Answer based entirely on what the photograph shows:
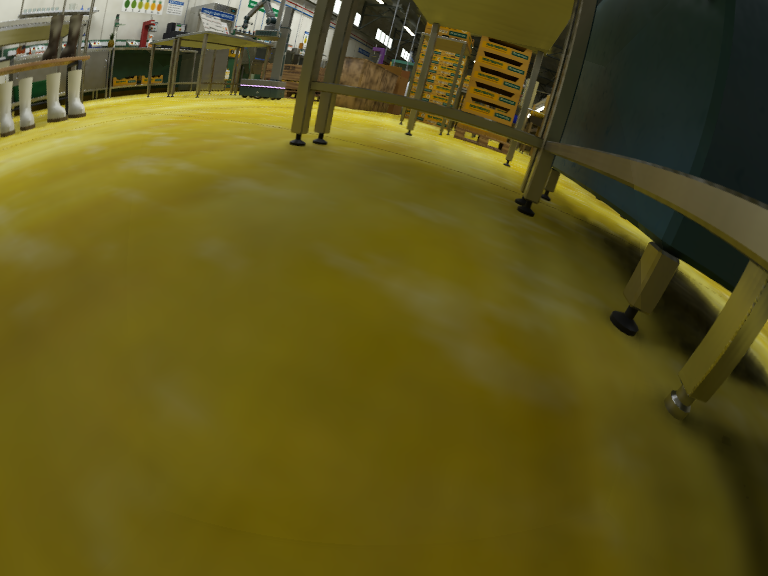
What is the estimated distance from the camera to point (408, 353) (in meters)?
0.241

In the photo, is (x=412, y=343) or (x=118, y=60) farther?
(x=118, y=60)

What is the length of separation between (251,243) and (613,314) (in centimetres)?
46.1

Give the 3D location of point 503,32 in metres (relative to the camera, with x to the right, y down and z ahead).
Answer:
(0.649, -1.387, 1.315)

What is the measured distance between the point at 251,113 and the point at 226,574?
197.7 centimetres

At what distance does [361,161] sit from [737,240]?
2.693 feet

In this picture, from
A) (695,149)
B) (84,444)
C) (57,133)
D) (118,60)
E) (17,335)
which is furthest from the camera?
(118,60)

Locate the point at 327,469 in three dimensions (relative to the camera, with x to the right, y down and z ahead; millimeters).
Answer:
(-29, 94, 150)

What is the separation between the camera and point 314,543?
114 mm

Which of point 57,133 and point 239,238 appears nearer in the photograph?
point 239,238

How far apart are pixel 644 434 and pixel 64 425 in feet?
1.386

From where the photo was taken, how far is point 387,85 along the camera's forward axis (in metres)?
4.807

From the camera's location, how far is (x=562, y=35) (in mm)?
7924

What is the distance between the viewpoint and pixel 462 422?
194mm

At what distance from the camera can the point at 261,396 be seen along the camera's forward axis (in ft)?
0.584

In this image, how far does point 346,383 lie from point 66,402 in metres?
0.186

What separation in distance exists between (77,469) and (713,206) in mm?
359

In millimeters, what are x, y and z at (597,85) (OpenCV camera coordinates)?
(576, -546, 632)

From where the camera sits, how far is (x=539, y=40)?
1227mm

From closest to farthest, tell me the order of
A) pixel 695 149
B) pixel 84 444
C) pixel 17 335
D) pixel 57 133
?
pixel 84 444
pixel 17 335
pixel 695 149
pixel 57 133

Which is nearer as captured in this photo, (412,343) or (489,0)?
(412,343)

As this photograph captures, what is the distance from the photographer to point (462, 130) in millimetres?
2934

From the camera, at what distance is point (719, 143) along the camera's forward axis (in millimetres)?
205
